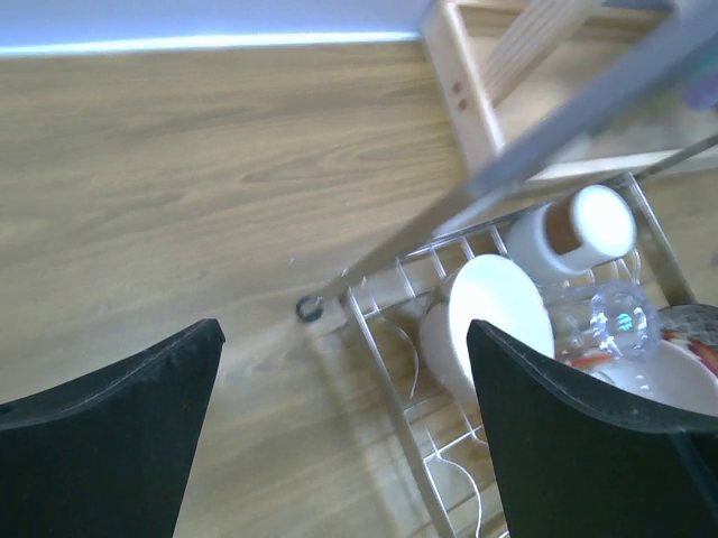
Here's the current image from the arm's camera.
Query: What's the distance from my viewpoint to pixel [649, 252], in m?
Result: I'd say 0.501 m.
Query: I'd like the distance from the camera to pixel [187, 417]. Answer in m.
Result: Estimated at 0.121 m.
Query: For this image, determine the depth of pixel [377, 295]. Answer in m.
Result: About 0.422 m from the camera.
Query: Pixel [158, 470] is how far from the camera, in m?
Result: Somewhere near 0.104 m.
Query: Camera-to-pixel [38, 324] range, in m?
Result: Depth: 0.322 m.
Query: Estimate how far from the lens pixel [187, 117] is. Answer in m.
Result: About 0.404 m.
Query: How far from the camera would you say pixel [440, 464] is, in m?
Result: 0.400 m or so.
